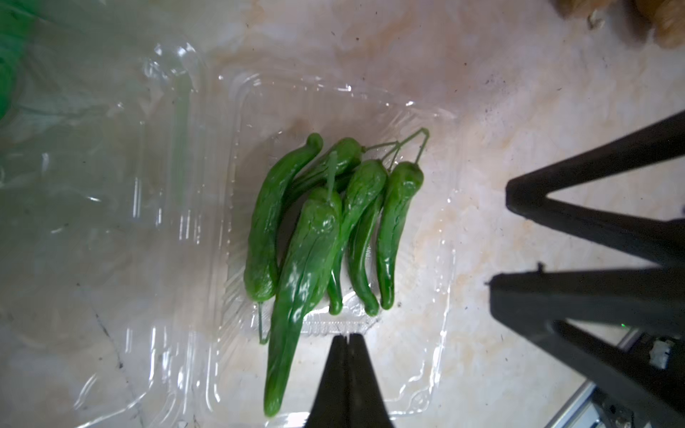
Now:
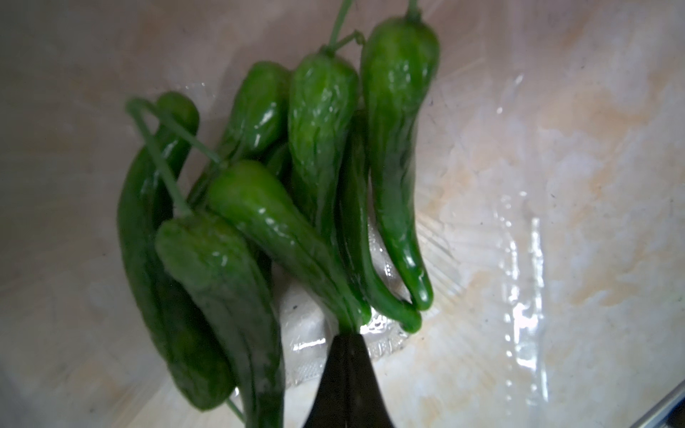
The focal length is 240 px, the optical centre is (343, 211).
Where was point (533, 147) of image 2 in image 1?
[485, 200]
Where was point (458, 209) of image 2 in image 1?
[445, 233]
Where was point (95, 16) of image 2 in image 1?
[271, 122]
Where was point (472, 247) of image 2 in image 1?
[454, 257]
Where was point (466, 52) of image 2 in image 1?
[448, 149]
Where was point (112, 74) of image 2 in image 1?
[273, 149]
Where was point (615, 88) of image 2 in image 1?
[527, 171]
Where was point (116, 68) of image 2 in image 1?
[275, 147]
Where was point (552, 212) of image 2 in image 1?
[499, 238]
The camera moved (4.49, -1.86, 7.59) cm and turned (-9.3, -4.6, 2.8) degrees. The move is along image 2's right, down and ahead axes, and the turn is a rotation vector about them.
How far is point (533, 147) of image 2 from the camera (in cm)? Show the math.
In image 1: (485, 200)
Lens distortion: small
Corrected for the turn = (485, 200) rotated by (9.3, 4.6, -2.8) degrees = (515, 151)
Disparity in x = 515 - 533 = -18 px
Pixels from centre = 515 - 343 = 172 px
Depth = (focal length * move right - pixels from centre * move ahead) / disparity = (240 * 4.49 - 172 * 7.59) / (-18) = (1077.6 - 1305.48) / (-18) = -227.88 / (-18) = 12.7 cm
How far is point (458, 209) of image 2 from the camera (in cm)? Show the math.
In image 1: (445, 233)
Lens distortion: small
Corrected for the turn = (445, 233) rotated by (9.3, 4.6, -2.8) degrees = (469, 188)
Disparity in y = 188 - 209 = -21 px
Pixels from centre = 188 - 211 = -23 px
Depth = (focal length * move down - pixels from centre * move ahead) / disparity = (240 * (-1.86) - (-23) * 7.59) / (-21) = (-446.4 - (-174.57)) / (-21) = -271.83 / (-21) = 12.9 cm
